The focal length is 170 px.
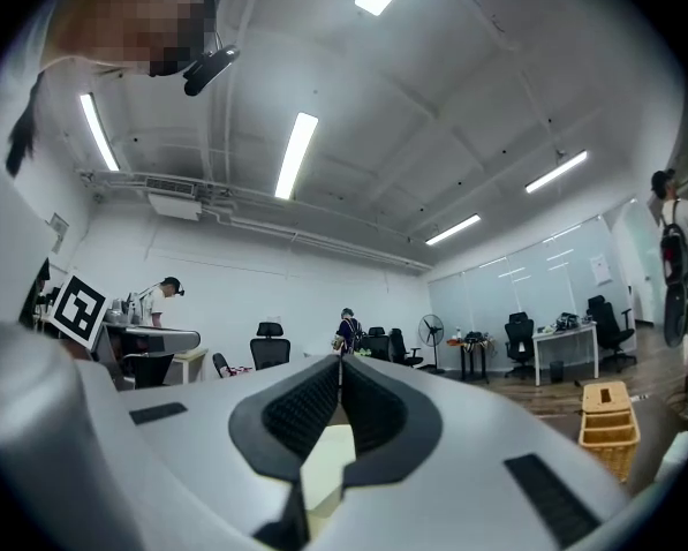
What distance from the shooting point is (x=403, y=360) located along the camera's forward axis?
339.0 cm

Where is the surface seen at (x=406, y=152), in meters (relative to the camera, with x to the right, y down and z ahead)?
(1.020, -1.982, 2.385)

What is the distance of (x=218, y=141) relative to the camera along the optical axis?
1.83 m

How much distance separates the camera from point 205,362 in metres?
2.14

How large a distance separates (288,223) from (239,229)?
0.99 metres

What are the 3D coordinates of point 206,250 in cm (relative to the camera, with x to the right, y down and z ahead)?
(-244.8, -43.0, 261.0)

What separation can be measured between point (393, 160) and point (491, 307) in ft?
11.49

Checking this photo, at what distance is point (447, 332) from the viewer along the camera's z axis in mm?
3854

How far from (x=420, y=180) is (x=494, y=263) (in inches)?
94.56

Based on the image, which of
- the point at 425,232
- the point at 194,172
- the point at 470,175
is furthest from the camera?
the point at 425,232

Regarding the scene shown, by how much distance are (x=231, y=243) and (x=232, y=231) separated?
0.27 m

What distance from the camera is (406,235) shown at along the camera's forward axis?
3.53m

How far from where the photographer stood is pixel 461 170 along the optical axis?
2617mm

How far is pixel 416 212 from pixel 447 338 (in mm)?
3168

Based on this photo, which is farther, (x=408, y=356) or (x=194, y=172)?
(x=408, y=356)

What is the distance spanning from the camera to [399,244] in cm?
467.8

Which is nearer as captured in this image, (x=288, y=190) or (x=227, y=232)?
(x=288, y=190)

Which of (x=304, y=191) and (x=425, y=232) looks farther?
(x=425, y=232)

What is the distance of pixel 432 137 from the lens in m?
2.02

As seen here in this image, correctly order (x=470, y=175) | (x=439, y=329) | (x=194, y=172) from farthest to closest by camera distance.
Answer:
(x=439, y=329) > (x=470, y=175) > (x=194, y=172)

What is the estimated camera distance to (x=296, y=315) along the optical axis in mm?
3083

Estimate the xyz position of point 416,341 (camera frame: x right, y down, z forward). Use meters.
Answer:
(1.865, 1.708, 4.172)

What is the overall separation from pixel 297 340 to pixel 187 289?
210.1cm
